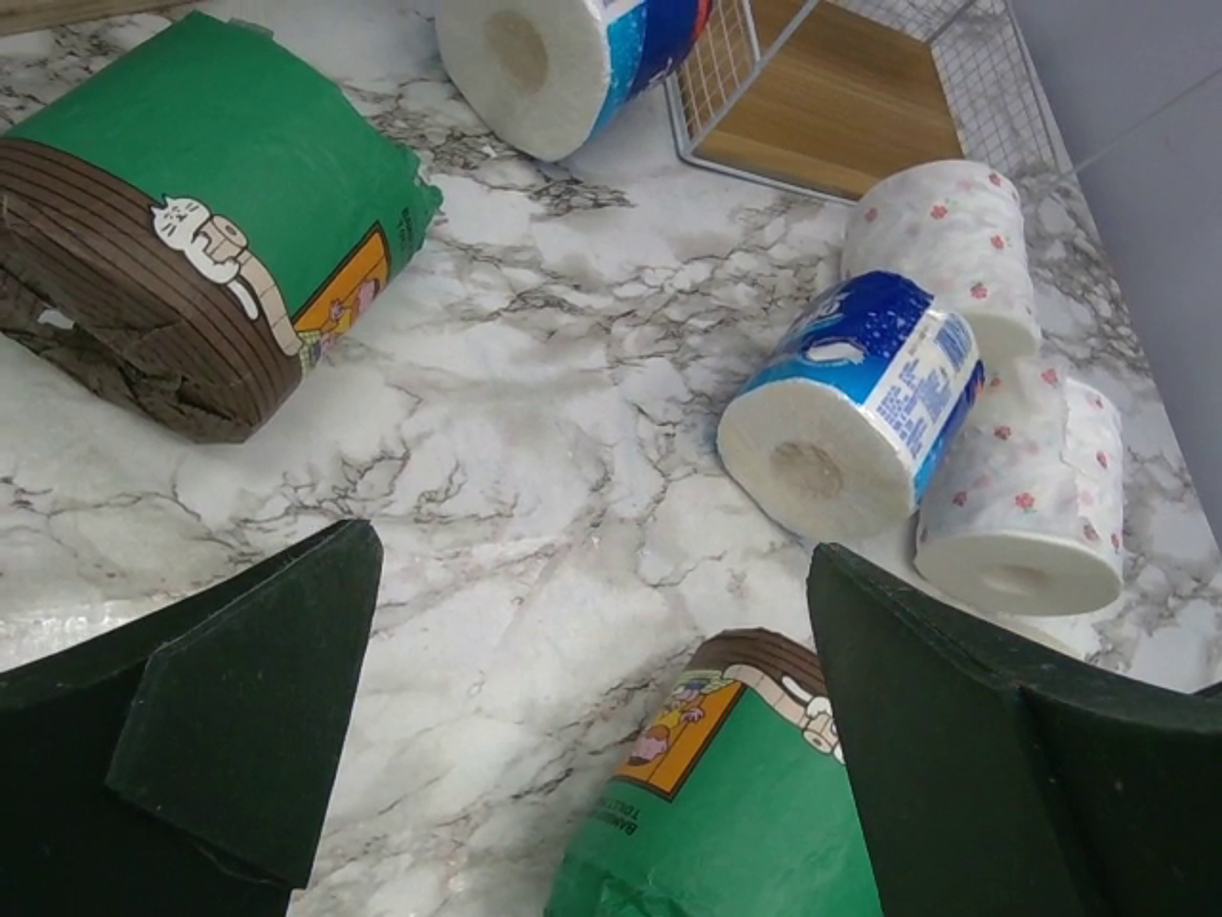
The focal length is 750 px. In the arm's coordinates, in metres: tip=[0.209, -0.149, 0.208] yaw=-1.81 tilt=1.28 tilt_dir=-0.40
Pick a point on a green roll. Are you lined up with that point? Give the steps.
Green roll: pixel (210, 211)
Going straight down, the gripper lands at: (387, 663)
Error right in the image ≈ -0.087 m
Error up in the image ≈ 0.122 m
Image right, in the arm's axes = (cos(yaw), sin(yaw)) = (cos(-1.81), sin(-1.81)) = (-0.237, -0.972)
Image up, in the arm's axes = (-sin(yaw), cos(yaw)) = (0.972, -0.237)
Move = error right · image right + error up · image up = -0.087 · (-0.237, -0.972) + 0.122 · (0.972, -0.237) = (0.139, 0.056) m
New position = tip + move = (0.209, -0.149) + (0.139, 0.056) = (0.348, -0.093) m
Distance to move = √(0.139² + 0.056²) = 0.150 m
Lined up (within 0.02 m)? 0.150 ≥ 0.02, so no
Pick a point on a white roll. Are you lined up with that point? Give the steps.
White roll: pixel (940, 224)
Going straight down, the gripper lands at: (387, 663)
Error right in the image ≈ 0.275 m
Error up in the image ≈ 0.256 m
Image right, in the arm's axes = (cos(yaw), sin(yaw)) = (cos(-1.81), sin(-1.81)) = (-0.237, -0.972)
Image up, in the arm's axes = (-sin(yaw), cos(yaw)) = (0.972, -0.237)
Move = error right · image right + error up · image up = 0.275 · (-0.237, -0.972) + 0.256 · (0.972, -0.237) = (0.184, -0.328) m
New position = tip + move = (0.209, -0.149) + (0.184, -0.328) = (0.393, -0.477) m
Distance to move = √(0.184² + (-0.328)²) = 0.376 m
Lined up (within 0.02 m)? 0.376 ≥ 0.02, so no
